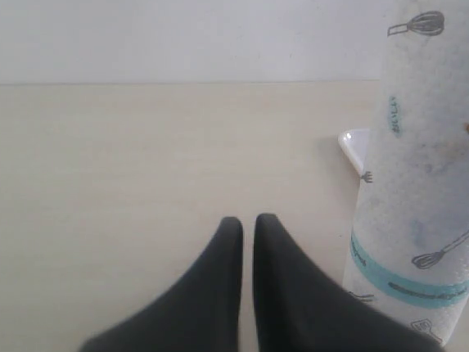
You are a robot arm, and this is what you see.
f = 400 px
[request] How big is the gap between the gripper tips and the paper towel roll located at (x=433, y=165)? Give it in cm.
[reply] ~12.1 cm
